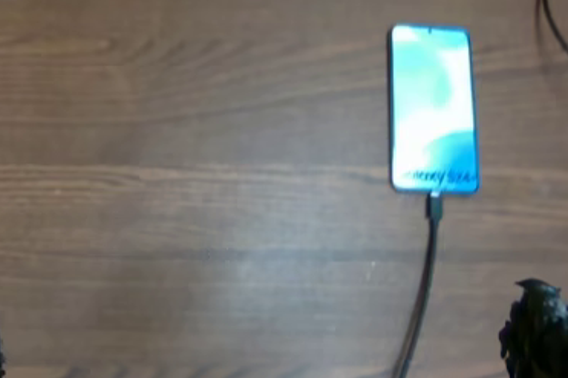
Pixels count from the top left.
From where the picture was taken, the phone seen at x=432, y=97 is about 45 centimeters away.
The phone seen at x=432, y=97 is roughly 8 centimeters across.
